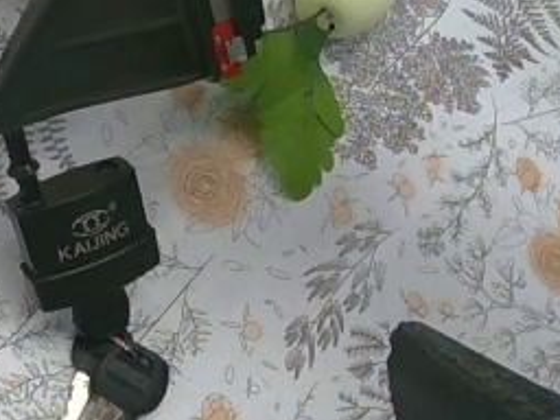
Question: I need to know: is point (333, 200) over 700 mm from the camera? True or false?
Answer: False.

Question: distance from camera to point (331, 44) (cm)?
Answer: ~51 cm.

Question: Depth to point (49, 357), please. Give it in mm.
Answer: ~367 mm.

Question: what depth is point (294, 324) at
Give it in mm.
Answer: ~431 mm.

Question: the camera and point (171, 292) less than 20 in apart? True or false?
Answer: True.

